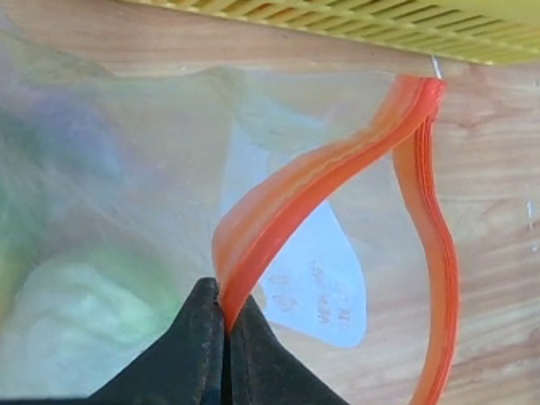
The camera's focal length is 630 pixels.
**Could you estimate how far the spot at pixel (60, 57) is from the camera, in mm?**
I'd estimate 352 mm.

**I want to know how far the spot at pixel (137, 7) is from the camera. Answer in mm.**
Looks like 377 mm.

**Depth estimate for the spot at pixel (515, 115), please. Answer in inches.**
21 in, roughly.

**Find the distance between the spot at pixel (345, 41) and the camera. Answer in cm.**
I'd estimate 45 cm.

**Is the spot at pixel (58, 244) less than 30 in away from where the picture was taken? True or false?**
true

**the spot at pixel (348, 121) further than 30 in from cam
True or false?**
false

